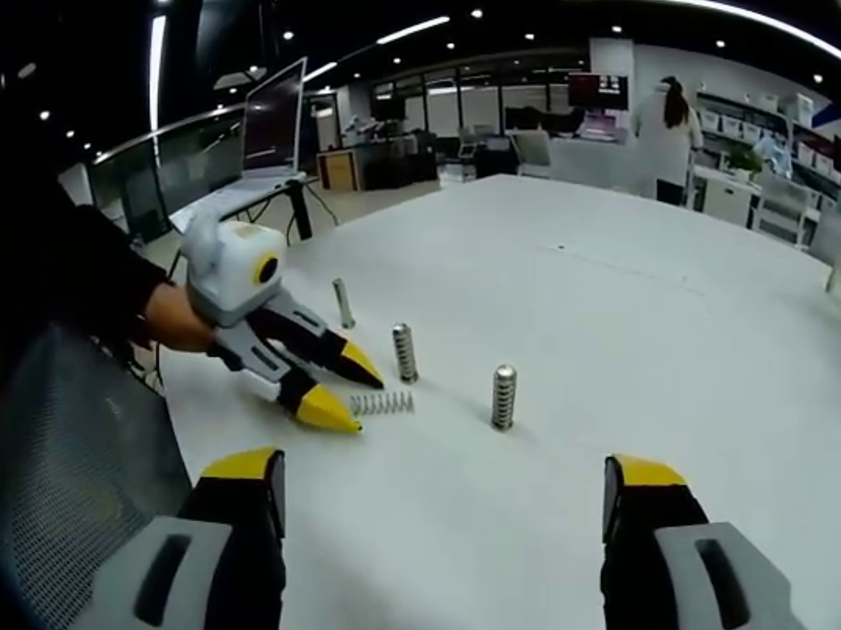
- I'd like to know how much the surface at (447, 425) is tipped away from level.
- ~0 degrees
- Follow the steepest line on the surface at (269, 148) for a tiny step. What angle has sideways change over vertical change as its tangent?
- ~13 degrees
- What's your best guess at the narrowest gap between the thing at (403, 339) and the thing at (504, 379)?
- ~3.2 inches
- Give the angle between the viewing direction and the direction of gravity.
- ~58 degrees
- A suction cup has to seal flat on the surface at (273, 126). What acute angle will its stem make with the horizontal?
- ~12 degrees
